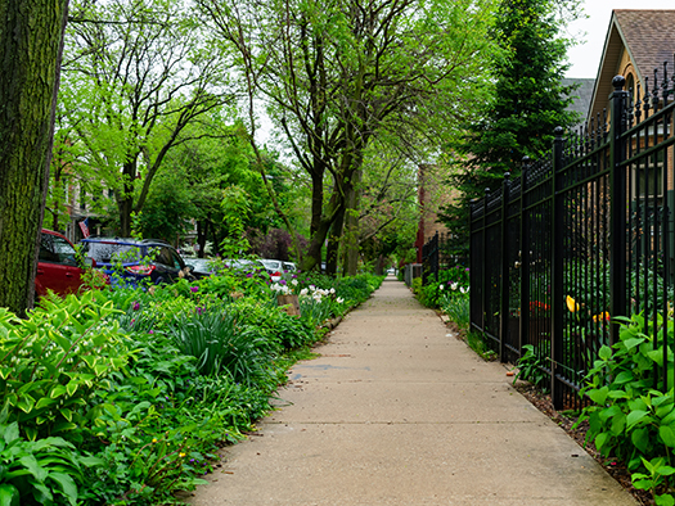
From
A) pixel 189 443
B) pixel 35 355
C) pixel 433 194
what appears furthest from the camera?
pixel 433 194

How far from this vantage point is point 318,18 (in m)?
13.2

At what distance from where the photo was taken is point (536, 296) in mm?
6287

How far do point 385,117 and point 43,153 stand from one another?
1220 centimetres

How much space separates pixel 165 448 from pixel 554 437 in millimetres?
2527

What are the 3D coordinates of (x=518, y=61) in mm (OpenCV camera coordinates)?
(4438, -4703, 16369)

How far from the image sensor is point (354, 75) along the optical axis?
1517 cm

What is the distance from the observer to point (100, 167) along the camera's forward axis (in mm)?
23907

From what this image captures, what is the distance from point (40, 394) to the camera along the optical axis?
3076 millimetres

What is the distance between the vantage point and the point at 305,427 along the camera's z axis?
4914 millimetres

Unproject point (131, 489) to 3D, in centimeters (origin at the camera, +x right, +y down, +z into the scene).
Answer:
(-95, 110, 323)

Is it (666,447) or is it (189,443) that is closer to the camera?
(666,447)

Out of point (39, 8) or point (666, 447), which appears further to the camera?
point (39, 8)

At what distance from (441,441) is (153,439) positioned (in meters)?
1.83

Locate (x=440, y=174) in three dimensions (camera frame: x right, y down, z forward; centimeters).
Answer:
(398, -305, 2602)

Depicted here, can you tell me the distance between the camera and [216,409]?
4.85 meters

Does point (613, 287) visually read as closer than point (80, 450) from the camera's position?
No

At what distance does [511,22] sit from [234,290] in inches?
427

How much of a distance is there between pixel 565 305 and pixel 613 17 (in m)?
15.3

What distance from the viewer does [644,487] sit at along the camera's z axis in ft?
10.1

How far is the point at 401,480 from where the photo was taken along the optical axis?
3.65 metres

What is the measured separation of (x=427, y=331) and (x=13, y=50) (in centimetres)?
854

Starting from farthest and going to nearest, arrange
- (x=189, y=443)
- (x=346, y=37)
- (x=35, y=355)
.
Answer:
1. (x=346, y=37)
2. (x=189, y=443)
3. (x=35, y=355)
